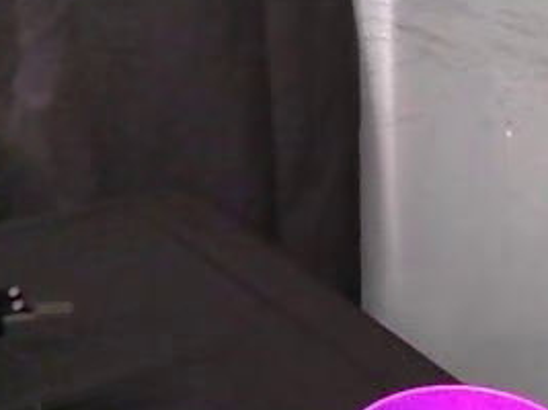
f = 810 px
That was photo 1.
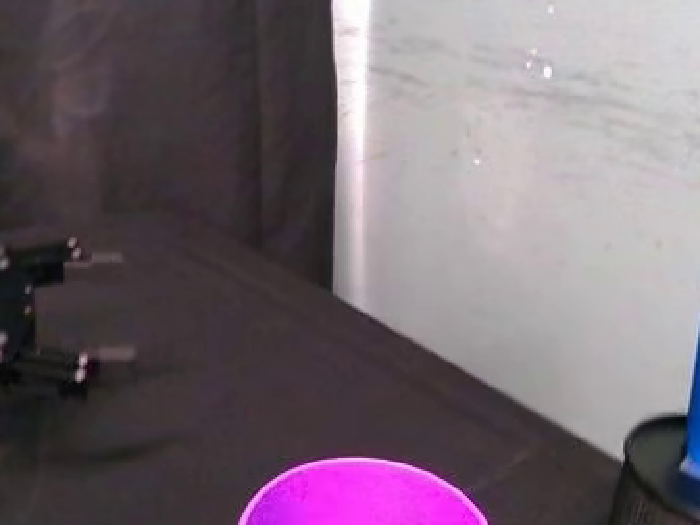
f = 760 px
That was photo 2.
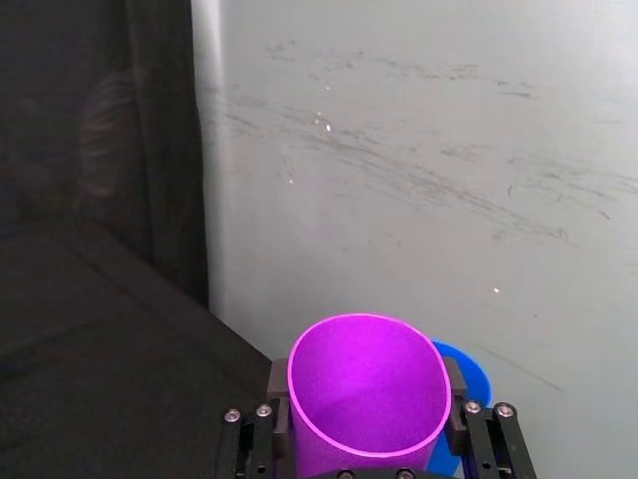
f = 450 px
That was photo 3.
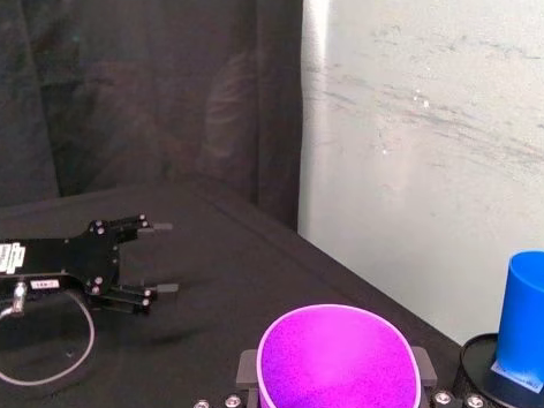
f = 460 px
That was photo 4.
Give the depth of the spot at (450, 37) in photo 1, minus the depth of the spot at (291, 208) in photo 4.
-18.3 cm.
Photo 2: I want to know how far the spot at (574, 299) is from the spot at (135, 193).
52.2 cm.
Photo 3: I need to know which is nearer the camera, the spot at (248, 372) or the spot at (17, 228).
The spot at (248, 372).
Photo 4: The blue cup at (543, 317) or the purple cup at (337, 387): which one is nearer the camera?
The purple cup.
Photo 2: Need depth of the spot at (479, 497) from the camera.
44.4 cm.
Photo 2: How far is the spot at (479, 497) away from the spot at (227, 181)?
60.6 cm.
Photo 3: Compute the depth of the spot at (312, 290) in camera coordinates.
84.8 cm.
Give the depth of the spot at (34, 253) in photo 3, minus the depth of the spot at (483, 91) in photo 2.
-23.0 cm.
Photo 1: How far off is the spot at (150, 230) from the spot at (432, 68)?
38.2 cm.
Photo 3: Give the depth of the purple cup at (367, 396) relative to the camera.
17.2 cm.
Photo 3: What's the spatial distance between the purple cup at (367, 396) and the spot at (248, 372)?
31.7 cm.
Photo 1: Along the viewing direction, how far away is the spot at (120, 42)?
86.1 cm.
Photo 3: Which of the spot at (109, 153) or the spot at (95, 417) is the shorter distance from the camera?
The spot at (95, 417).
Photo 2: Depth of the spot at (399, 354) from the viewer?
60.4 cm.
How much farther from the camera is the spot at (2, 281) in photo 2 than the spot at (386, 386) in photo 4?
25.1 cm.
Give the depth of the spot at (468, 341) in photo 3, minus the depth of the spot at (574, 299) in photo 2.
-21.6 cm.
